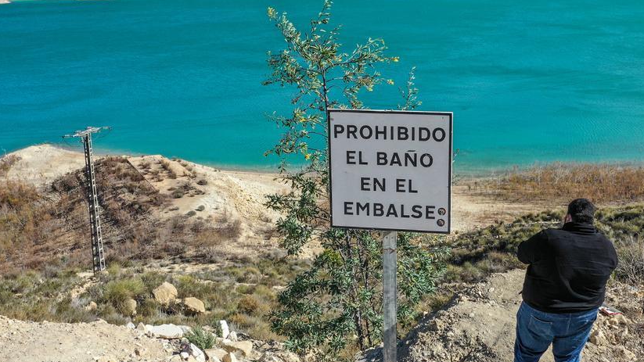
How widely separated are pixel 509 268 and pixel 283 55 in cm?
611

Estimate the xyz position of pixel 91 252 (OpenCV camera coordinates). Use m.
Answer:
(-6.50, 2.00, 18.52)

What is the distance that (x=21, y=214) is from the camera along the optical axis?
22.2 m

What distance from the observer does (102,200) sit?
892 inches

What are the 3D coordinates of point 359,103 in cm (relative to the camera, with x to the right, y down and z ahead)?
(43, -87, 700)

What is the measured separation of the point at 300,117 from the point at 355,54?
1.07 metres

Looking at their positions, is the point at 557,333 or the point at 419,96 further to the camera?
the point at 419,96

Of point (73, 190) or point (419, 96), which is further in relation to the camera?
point (419, 96)

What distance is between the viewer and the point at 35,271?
15.6 metres

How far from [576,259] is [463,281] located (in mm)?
7450

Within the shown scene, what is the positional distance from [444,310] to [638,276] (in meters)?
2.71

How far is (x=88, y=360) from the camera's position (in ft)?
19.7

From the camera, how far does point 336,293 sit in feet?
22.8

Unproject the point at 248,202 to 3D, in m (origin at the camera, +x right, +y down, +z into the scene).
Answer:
(-2.56, 0.76, 22.47)

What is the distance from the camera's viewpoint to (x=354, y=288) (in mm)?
6966

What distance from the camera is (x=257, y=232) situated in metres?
19.8

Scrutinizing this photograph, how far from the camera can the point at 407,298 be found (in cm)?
717

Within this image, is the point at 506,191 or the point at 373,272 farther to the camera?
the point at 506,191

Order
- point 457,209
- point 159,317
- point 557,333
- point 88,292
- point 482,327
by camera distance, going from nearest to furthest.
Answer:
point 557,333, point 482,327, point 159,317, point 88,292, point 457,209

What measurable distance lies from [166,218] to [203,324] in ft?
38.2

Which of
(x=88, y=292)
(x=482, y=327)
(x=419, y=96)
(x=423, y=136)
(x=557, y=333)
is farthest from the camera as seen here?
(x=419, y=96)

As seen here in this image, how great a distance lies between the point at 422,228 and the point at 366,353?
304cm

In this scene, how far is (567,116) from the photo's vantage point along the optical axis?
3708 cm
